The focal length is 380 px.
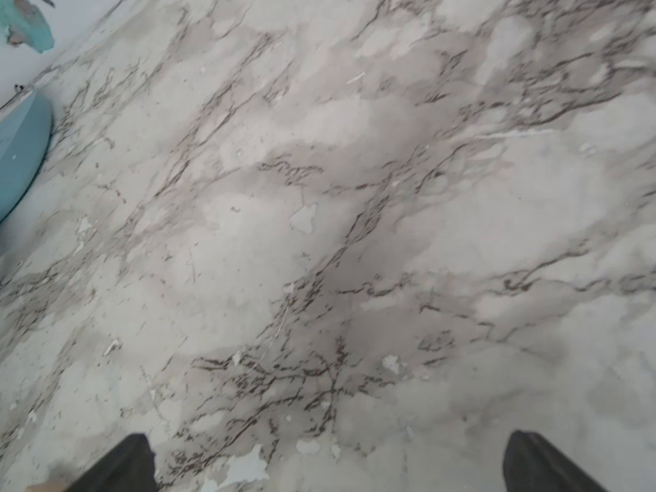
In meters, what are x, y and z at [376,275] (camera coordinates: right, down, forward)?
(0.021, 0.012, 0.168)

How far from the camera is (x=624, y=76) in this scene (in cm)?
15.9

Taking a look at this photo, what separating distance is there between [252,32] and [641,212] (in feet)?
0.797

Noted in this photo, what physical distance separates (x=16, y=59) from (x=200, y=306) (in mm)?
380

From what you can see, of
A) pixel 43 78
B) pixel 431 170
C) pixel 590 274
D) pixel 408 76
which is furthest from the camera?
pixel 43 78

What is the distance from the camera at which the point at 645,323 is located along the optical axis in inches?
5.06

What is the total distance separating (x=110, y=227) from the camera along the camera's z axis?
24.4cm

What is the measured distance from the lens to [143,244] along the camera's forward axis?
0.228 metres

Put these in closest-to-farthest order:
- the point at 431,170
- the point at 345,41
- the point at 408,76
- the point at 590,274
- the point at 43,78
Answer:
the point at 590,274
the point at 431,170
the point at 408,76
the point at 345,41
the point at 43,78

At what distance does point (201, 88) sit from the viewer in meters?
0.260

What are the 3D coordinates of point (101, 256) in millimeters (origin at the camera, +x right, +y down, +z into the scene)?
(-144, 6, 237)

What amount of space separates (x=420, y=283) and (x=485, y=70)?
10.4cm

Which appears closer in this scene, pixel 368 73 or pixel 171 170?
pixel 368 73

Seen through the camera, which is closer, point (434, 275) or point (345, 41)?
point (434, 275)

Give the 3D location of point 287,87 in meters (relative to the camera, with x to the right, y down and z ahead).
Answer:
(-0.025, -0.091, 0.230)

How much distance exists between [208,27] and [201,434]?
262 mm

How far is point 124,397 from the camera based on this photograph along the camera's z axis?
0.635 feet

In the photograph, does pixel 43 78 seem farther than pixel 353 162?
Yes

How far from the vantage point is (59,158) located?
29.5 cm

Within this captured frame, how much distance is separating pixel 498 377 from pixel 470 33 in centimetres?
15.8

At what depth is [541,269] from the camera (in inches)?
5.73

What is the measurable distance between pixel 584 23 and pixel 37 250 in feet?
1.150

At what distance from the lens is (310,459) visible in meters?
0.151
